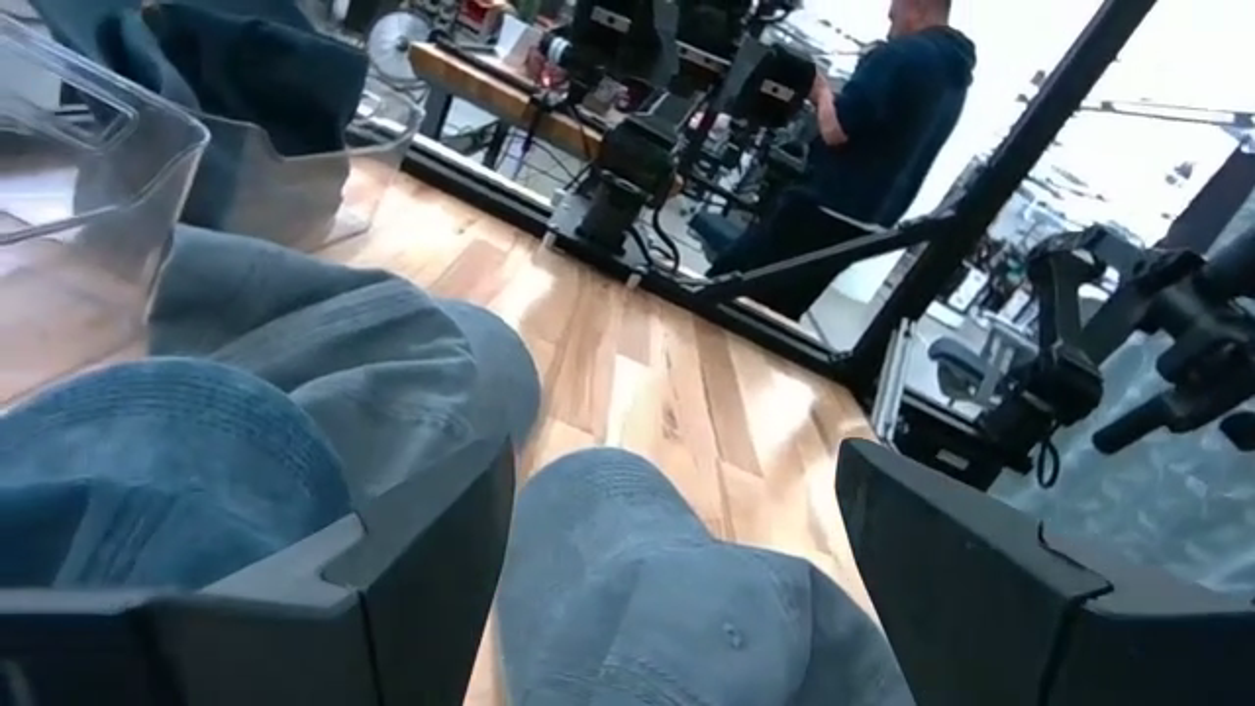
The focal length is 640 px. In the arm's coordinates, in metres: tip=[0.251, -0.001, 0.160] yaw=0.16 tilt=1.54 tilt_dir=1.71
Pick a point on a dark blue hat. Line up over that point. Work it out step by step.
Dark blue hat: pixel (159, 471)
Spot straight below the gripper: below the image
Error right in the image ≈ -0.126 m
Error up in the image ≈ 0.085 m
Image right, in the arm's axes = (cos(yaw), sin(yaw)) = (cos(0.16), sin(0.16)) = (0.987, 0.159)
Image up, in the arm's axes = (-sin(yaw), cos(yaw)) = (-0.159, 0.987)
Move = error right × image right + error up × image up = -0.126 × (0.987, 0.159) + 0.085 × (-0.159, 0.987) = (-0.138, 0.064) m
Target = tip + move = (0.251, -0.001) + (-0.138, 0.064) = (0.113, 0.063) m
Distance to move = √((-0.138)² + 0.064²) = 0.152 m
Lined up before the move (within 0.02 m)? 0.152 ≥ 0.02, so no
